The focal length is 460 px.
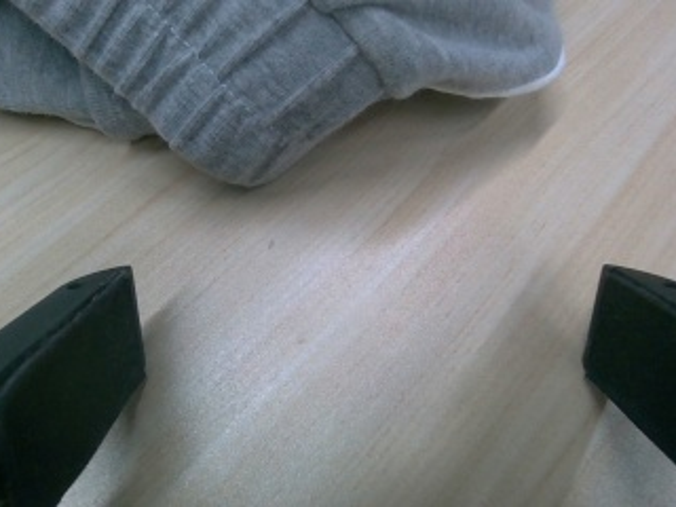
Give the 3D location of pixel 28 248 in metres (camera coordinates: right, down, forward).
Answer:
(-0.075, -0.001, 0.106)

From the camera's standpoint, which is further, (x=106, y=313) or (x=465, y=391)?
(x=465, y=391)

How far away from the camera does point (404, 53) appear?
0.100 meters

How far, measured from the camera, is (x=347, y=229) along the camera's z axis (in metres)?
0.113

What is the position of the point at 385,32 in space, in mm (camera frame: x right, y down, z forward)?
(10, -47, 98)

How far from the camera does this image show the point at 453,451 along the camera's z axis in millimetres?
92

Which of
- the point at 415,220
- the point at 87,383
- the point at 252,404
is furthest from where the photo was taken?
the point at 415,220

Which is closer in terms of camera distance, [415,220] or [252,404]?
[252,404]

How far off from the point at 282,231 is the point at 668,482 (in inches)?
3.71

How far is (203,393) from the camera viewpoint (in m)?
0.094

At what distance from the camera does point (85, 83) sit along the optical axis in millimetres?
110

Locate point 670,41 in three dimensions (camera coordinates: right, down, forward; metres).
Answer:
(0.105, -0.067, 0.149)

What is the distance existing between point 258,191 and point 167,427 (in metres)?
0.059

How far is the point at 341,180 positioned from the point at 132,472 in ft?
0.265

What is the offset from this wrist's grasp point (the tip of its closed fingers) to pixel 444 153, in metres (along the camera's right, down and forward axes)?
(0.024, -0.034, 0.012)

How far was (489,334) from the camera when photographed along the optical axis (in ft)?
0.337

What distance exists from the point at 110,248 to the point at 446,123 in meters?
0.095

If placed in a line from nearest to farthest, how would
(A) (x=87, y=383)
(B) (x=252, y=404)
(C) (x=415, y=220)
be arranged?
(A) (x=87, y=383) → (B) (x=252, y=404) → (C) (x=415, y=220)

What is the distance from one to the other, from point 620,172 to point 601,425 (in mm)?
67

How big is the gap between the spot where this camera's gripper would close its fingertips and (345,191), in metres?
0.023

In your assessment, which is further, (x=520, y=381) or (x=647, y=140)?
(x=647, y=140)

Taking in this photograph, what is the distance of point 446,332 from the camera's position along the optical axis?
0.337ft

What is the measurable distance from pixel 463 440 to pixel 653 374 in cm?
3.7

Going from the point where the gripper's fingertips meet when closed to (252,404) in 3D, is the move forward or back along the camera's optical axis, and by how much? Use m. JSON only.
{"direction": "back", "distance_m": 0.019}

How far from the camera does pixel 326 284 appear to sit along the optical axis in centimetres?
10.6

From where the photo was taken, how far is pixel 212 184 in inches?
4.61

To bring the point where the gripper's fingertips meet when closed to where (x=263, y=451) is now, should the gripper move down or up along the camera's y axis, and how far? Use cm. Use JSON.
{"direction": "down", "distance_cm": 3.3}
